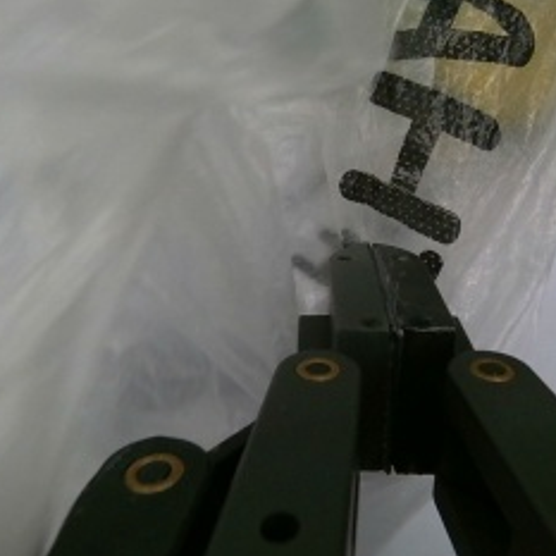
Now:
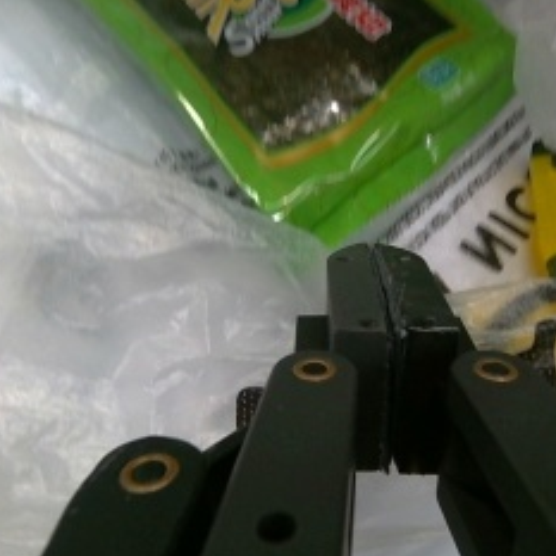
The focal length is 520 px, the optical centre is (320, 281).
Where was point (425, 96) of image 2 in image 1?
out of view
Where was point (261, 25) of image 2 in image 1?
out of view
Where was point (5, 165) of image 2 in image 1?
out of view
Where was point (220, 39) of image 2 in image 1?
out of view
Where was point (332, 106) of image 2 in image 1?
out of view
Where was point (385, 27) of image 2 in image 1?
out of view
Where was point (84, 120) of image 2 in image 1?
out of view
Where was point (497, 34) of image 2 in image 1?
out of view
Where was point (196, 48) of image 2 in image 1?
out of view
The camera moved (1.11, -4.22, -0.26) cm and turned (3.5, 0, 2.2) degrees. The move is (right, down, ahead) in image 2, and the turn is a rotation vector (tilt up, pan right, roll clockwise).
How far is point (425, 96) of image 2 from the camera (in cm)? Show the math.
Match in image 1: out of view, so can't triangulate
Depth: about 14.3 cm
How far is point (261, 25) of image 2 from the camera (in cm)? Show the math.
Match in image 1: out of view, so can't triangulate
Depth: about 14.0 cm
